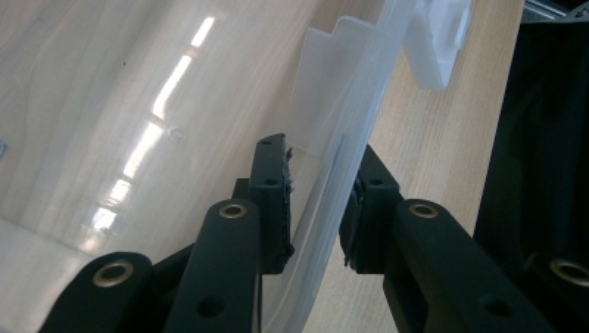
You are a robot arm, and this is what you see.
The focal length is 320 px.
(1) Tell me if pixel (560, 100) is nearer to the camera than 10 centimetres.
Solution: Nope.
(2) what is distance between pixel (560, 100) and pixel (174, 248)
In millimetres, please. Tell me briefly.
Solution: Straight-line distance, pixel (560, 100) to pixel (174, 248): 265 millimetres.
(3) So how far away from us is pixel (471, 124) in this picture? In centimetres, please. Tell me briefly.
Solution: The distance from the camera to pixel (471, 124) is 19.4 centimetres.
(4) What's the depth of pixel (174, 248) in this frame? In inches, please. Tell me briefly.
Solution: Seen from the camera, pixel (174, 248) lies at a depth of 6.1 inches.
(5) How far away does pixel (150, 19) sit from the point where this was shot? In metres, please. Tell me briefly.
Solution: From where the picture was taken, pixel (150, 19) is about 0.186 metres away.
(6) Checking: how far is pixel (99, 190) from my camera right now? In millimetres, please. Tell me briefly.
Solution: Pixel (99, 190) lies at roughly 158 millimetres from the camera.
